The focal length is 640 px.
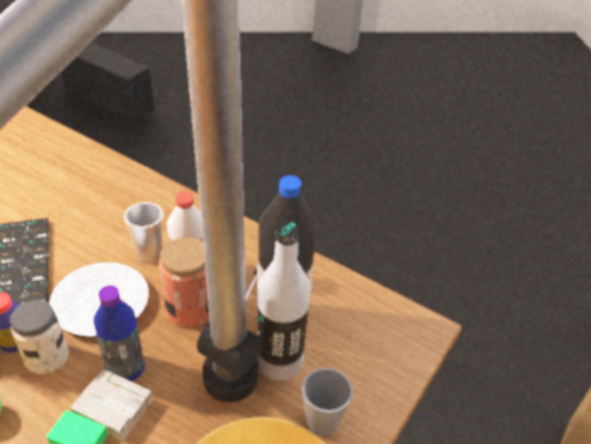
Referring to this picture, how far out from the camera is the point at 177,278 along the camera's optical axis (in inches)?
40.20

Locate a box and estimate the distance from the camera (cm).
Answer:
[114, 404], 96.4 cm

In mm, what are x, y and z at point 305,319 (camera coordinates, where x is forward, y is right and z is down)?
(964, 15, 146)

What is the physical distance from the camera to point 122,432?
0.935 meters

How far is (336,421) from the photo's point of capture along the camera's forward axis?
3.080 feet

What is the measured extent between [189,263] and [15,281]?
13.87 inches

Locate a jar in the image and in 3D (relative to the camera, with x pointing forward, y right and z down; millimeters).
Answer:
(185,282), at (1023, -174, 97)

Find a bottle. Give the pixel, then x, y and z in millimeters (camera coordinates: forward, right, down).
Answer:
[118, 335], at (938, -258, 165)

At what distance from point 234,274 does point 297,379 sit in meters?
0.294

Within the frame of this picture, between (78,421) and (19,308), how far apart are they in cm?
19.4

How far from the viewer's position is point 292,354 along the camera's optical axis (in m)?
0.995

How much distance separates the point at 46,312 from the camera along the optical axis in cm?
97.8

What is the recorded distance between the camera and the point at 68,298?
3.700 feet

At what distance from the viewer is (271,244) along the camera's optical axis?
3.114 ft

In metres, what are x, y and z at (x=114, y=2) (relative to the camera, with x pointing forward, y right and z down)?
(0.470, -0.132, -0.159)

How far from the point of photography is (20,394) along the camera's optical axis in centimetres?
99.8
